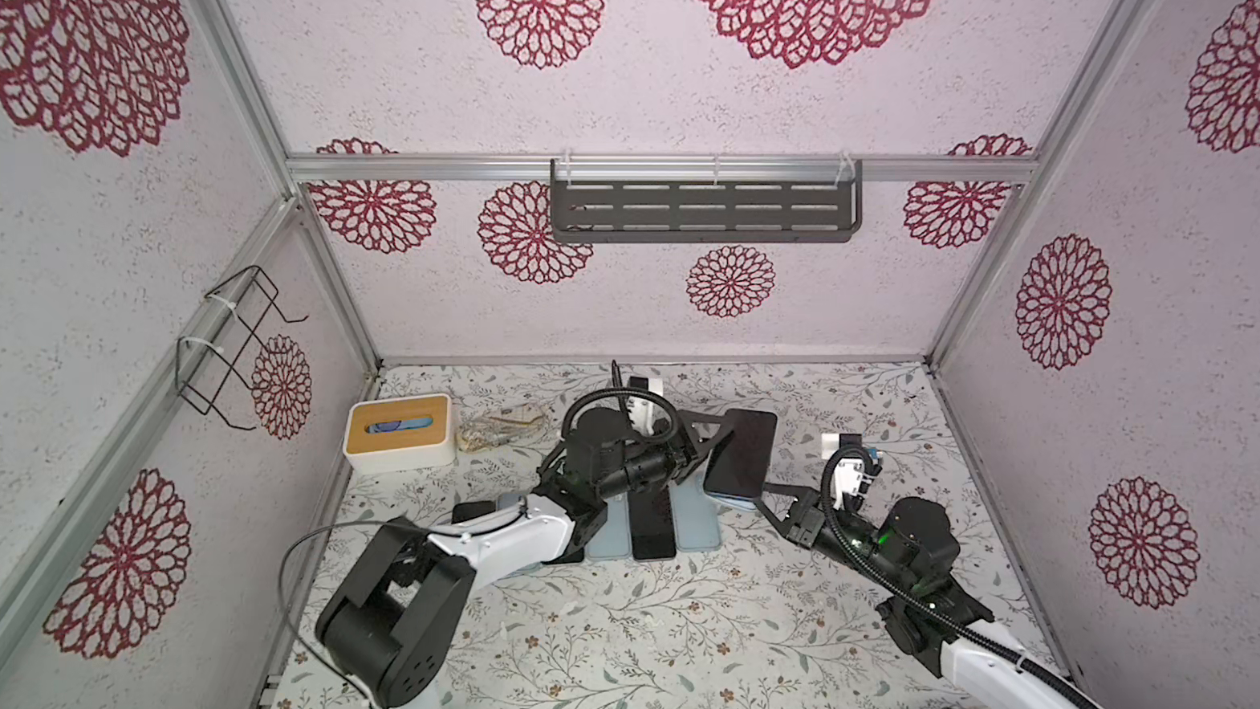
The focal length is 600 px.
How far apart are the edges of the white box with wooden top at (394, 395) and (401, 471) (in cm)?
14.0
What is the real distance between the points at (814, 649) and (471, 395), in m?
0.762
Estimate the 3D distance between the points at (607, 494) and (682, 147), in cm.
56.8
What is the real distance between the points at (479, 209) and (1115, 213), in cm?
95.2
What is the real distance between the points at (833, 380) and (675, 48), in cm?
68.1
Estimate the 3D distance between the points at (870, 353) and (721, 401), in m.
0.363
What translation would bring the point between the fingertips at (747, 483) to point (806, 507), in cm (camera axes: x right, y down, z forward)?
5.8, 2.2, -5.1
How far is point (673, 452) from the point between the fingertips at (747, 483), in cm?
10.2
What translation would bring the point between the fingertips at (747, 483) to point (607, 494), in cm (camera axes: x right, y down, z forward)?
-17.3, 1.2, -0.6
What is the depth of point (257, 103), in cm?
84.8
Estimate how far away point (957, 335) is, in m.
1.200
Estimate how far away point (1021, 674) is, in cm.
52.2
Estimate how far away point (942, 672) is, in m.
0.588
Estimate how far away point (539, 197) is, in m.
0.999
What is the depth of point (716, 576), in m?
0.943
